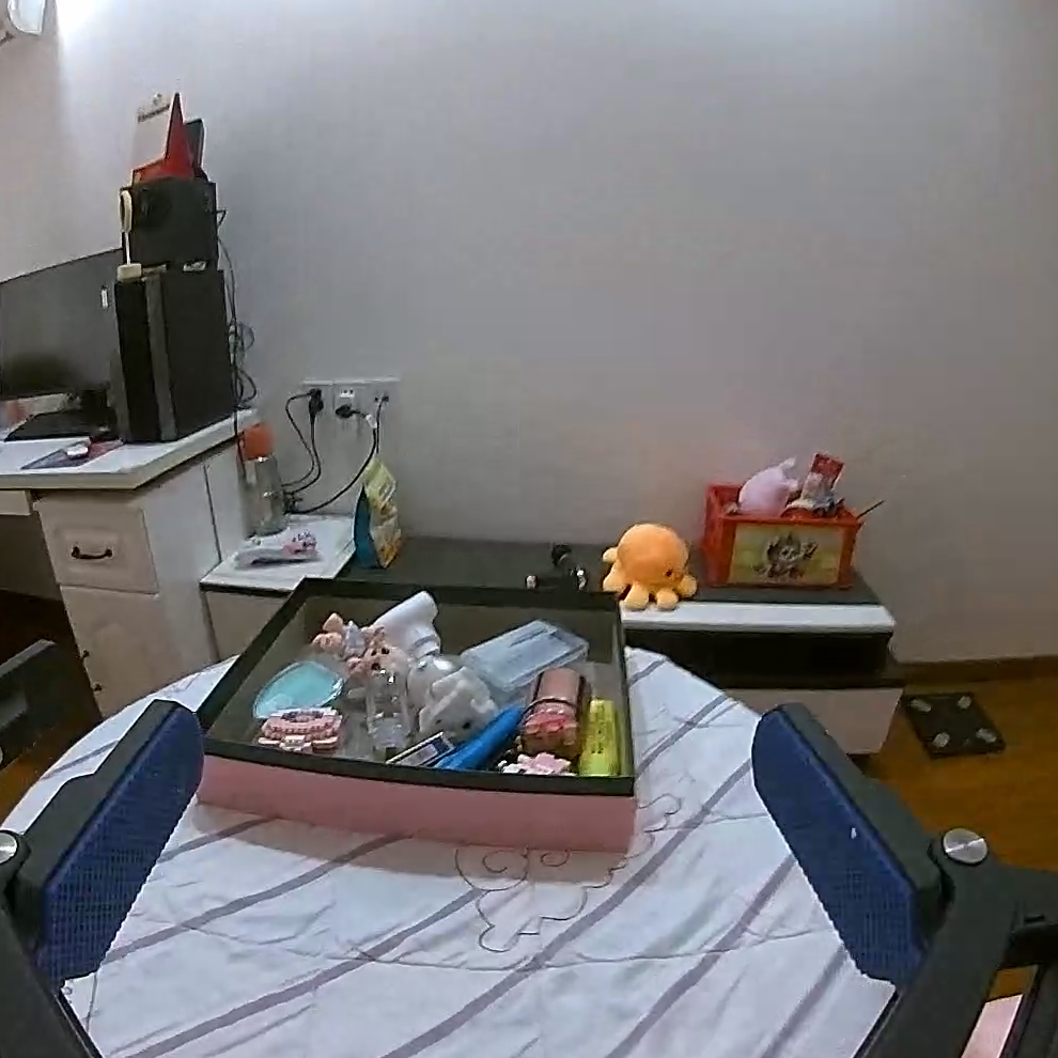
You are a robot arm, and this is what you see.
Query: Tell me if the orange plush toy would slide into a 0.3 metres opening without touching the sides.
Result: Yes
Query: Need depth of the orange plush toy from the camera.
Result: About 1.26 metres
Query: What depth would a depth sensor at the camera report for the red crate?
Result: About 1.29 metres
